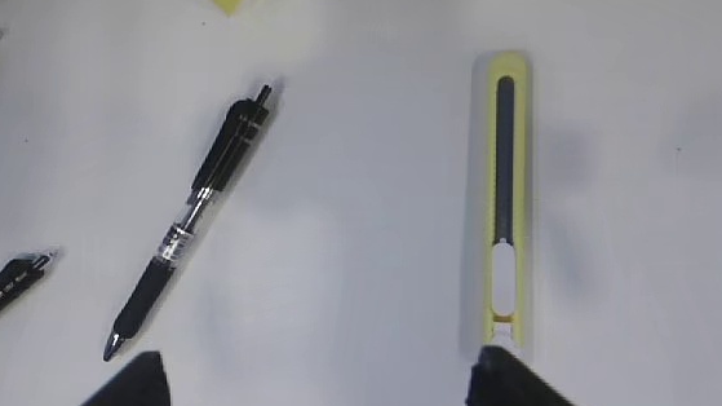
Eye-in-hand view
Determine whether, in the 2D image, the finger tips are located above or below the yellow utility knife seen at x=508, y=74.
Below.

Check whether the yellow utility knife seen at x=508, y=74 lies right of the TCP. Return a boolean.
True

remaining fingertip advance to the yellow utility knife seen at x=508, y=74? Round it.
Approximately 6 in.

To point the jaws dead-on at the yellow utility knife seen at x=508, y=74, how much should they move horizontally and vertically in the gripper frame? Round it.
Right 3 in / up 1 in.

